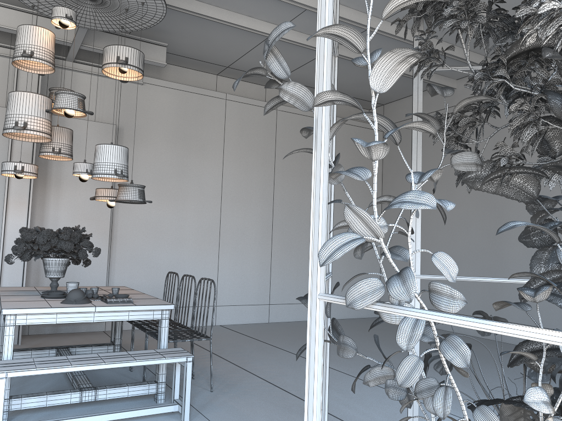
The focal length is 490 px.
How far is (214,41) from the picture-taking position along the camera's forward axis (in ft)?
23.8

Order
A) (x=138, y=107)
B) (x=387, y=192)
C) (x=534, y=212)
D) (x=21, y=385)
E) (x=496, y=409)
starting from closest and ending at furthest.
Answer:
(x=496, y=409) < (x=534, y=212) < (x=21, y=385) < (x=138, y=107) < (x=387, y=192)

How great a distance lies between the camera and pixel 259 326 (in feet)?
26.0

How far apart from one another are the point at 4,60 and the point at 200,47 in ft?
8.86

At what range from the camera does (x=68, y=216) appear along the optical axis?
22.0 feet

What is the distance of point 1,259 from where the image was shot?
5.84 m

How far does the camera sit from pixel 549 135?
81.4 inches

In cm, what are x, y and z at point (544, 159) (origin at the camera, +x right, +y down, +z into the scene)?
(108, -21, 200)

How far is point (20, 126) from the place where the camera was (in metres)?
4.27

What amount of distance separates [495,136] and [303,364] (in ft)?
15.9

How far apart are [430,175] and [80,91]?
22.4 feet

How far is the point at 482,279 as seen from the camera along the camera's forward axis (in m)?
2.44

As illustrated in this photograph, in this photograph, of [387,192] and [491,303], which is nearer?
[491,303]

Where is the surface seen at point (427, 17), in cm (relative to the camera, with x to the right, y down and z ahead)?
(76, -100, 251)

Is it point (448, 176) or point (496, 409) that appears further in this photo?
point (448, 176)

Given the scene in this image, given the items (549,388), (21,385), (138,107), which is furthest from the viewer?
(138,107)

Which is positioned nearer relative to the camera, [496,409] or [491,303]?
[496,409]

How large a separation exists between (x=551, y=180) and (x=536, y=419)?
34.3 inches

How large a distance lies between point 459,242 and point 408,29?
142 inches

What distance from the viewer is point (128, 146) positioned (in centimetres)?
735

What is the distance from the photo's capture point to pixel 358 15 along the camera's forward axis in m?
6.16

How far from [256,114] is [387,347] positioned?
4.44 meters

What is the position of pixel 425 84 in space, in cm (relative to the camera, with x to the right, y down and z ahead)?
(259, -227, 873)
